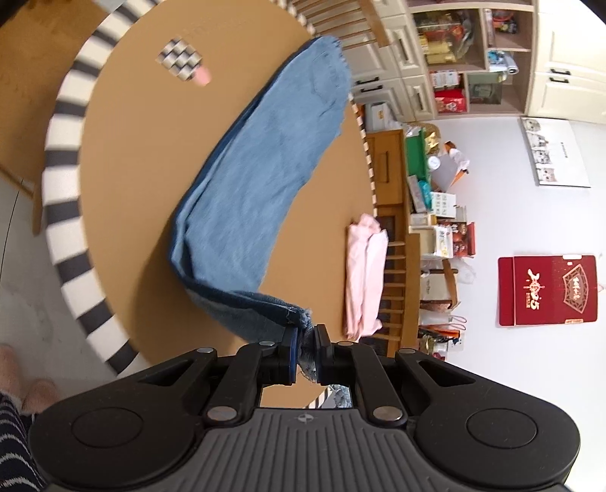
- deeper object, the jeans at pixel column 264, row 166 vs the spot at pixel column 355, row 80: The spot at pixel column 355, row 80
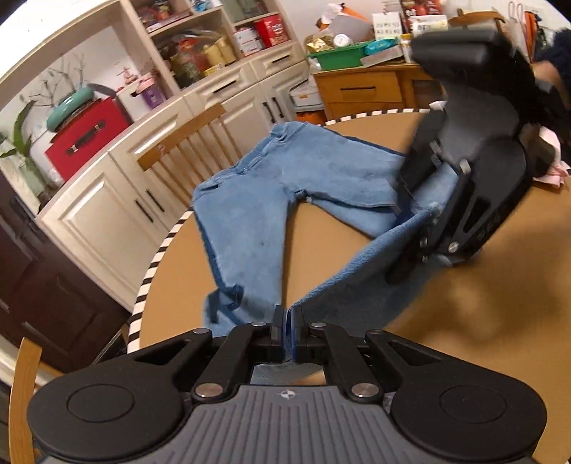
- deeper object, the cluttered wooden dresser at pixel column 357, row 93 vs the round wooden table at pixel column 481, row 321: The cluttered wooden dresser
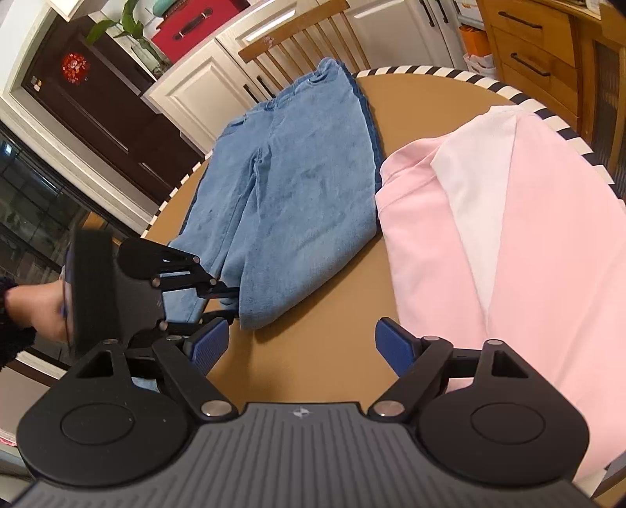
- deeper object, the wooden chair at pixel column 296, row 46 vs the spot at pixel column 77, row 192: The spot at pixel column 77, row 192
